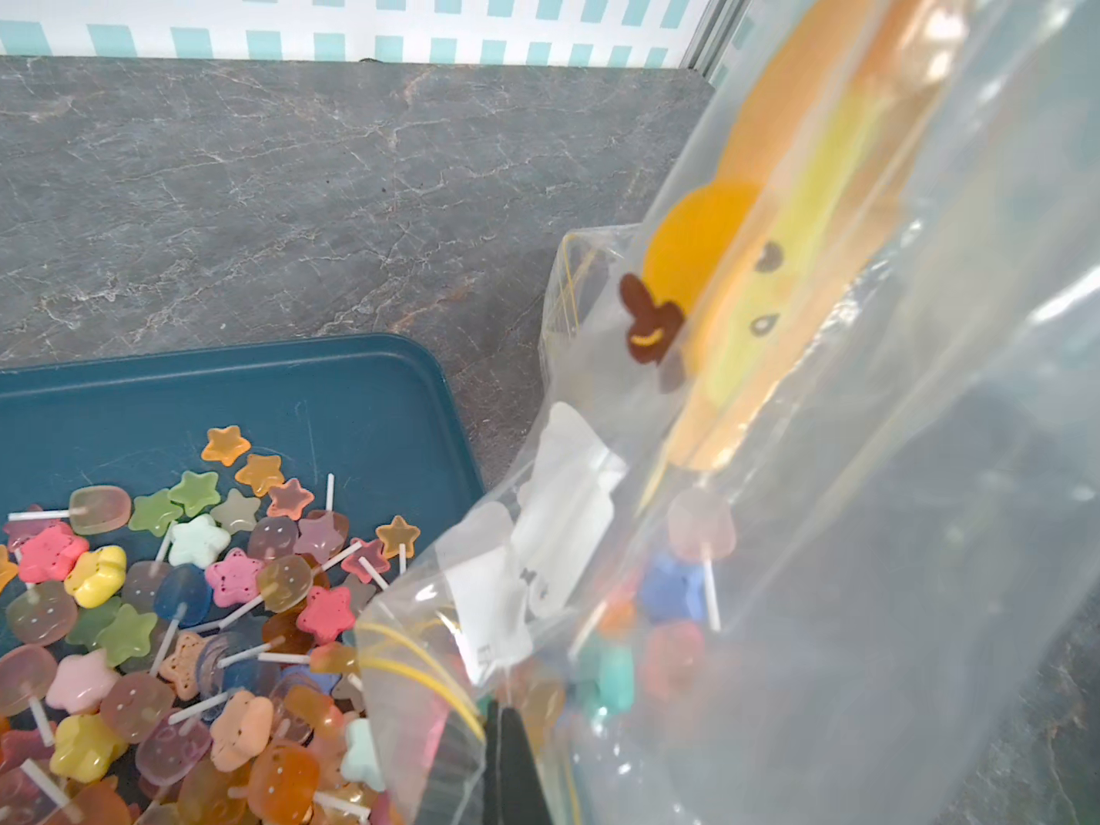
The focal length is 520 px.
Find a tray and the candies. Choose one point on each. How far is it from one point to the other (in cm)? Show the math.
Tray: at (51, 433), depth: about 24.9 cm
Candies: at (131, 679), depth: about 19.7 cm
Gap in the image plane: about 11.5 cm
Depth gap = 24.9 - 19.7 = 5.2 cm
Total distance = sqrt(gap in the image plane^2 + depth gap^2) = sqrt(11.5^2 + 5.2^2) = 12.6 cm
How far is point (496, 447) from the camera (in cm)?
31.1
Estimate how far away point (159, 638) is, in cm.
20.8
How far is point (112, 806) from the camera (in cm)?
17.7
